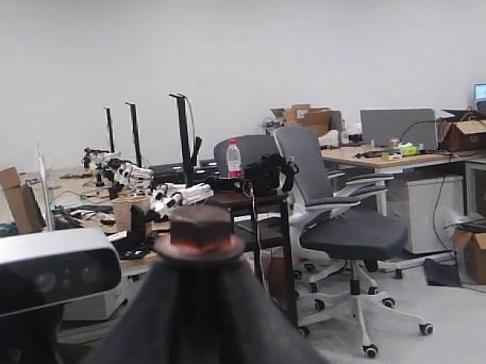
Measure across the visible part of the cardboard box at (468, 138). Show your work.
Physical size ≈ 21.4 cm
Opposite edges: (468, 120), (468, 150)
Size in the image = 150 − 120 = 30 px
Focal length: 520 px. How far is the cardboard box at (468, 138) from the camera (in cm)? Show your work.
Distance = focal length × physical size ÷ size in the image = 520 × 21.4 ÷ 30 = 370.9 cm
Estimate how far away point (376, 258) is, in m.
2.465
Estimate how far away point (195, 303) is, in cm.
11.0
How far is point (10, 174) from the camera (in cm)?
228.3
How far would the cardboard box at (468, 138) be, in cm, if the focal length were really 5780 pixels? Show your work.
Distance = focal length × physical size ÷ size in the image = 5780 × 21.4 ÷ 30 = 4123.1 cm
